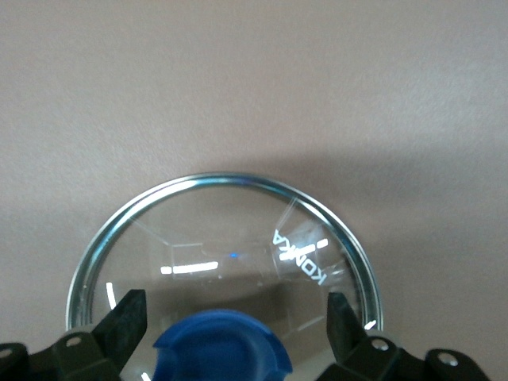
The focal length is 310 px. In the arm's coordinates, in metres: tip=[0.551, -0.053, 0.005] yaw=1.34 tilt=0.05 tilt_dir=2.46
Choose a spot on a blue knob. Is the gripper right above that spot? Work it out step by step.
Blue knob: pixel (223, 349)
Going straight down, the gripper lands at: (237, 310)
Gap right in the picture ≈ -0.005 m
Gap up in the picture ≈ -0.005 m
Picture right, in the arm's axes = (cos(yaw), sin(yaw)) = (cos(1.34), sin(1.34)) = (0.229, 0.973)
Picture up, in the arm's axes = (-sin(yaw), cos(yaw)) = (-0.973, 0.229)
Move = gap right × picture right + gap up × picture up = -0.005 × (0.229, 0.973) + (-0.005) × (-0.973, 0.229) = (0.004, -0.006) m
Goal = tip + move = (0.551, -0.053) + (0.004, -0.006) = (0.555, -0.059) m
Distance to move = √(0.004² + (-0.006)²) = 0.007 m
Lined up (within 0.02 m)? 0.007 < 0.02, so yes
